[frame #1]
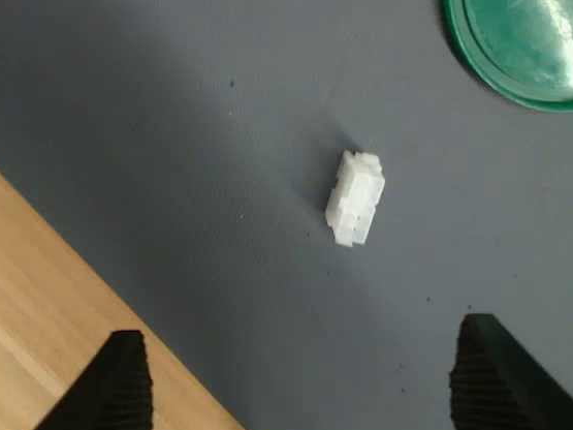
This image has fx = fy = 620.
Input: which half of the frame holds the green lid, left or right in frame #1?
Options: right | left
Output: right
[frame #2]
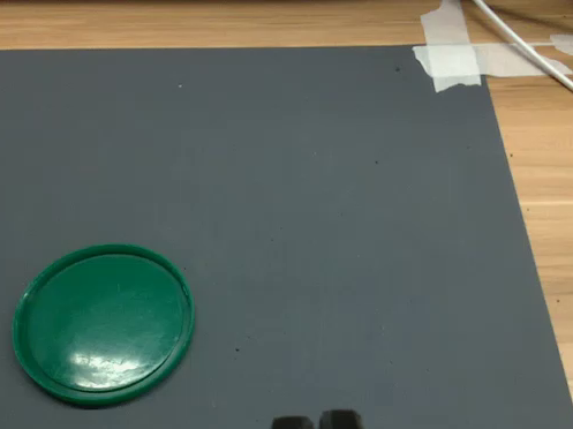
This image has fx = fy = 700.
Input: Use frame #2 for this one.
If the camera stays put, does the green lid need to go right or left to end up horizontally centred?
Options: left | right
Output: right
